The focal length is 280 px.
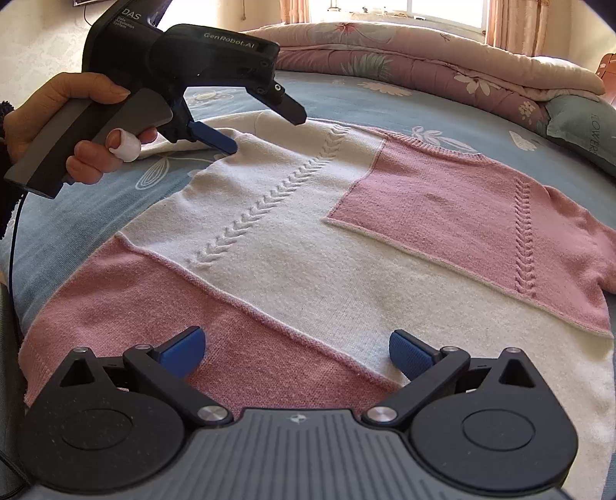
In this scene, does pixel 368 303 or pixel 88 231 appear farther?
pixel 88 231

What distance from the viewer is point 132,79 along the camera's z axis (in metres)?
0.139

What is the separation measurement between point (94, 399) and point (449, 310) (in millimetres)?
184

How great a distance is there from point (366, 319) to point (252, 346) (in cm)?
6.7

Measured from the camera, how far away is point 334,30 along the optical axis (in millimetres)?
768

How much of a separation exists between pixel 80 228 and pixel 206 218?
156 millimetres

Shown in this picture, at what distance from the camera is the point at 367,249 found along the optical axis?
203 millimetres

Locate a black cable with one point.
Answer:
[13,239]

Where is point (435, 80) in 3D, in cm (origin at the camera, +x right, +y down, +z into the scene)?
(39.2, -52.3, 70.5)

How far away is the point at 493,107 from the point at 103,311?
0.973m

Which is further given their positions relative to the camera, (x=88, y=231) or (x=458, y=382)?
(x=88, y=231)

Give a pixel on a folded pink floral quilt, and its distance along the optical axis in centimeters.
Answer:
(404, 57), 72.8 centimeters

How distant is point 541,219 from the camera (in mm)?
240

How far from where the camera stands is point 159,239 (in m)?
0.215

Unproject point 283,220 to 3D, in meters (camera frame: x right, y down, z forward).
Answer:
(-0.019, -0.024, 0.226)

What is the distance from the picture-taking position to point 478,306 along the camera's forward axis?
0.167 m

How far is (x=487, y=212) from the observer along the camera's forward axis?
0.801 feet

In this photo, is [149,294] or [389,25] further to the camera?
[389,25]

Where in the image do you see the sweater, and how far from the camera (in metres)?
[308,269], 0.189 metres

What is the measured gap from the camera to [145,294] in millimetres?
173
